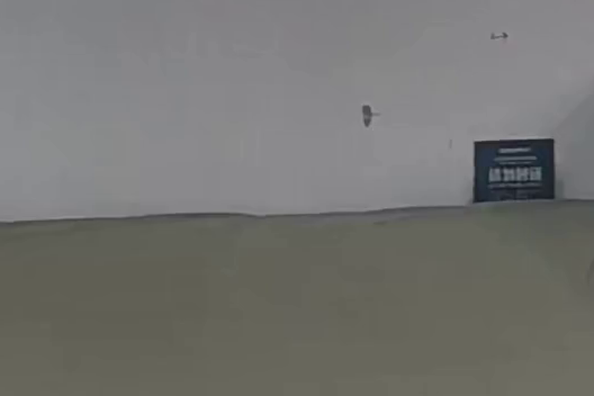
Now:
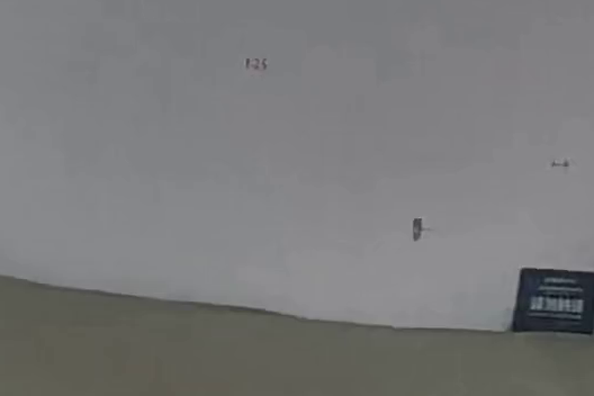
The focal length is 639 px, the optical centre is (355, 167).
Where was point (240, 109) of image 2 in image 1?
[182, 25]
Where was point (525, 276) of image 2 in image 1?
[480, 149]
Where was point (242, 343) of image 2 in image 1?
[209, 240]
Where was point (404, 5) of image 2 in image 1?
out of view
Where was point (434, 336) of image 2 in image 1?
[396, 214]
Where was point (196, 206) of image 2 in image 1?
[154, 123]
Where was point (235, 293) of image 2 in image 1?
[203, 201]
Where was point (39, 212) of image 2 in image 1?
[10, 154]
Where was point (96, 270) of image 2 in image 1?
[70, 200]
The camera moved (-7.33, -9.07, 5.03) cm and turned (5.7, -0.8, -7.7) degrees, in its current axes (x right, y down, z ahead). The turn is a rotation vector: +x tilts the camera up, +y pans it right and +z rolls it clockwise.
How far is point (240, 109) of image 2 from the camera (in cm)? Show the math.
Match in image 1: (182, 25)
Lens distortion: too large to triangulate
Depth by eye ≈ 118.5 cm
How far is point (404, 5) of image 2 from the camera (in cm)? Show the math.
Match in image 1: out of view, so can't triangulate
Depth by eye ≈ 116.8 cm
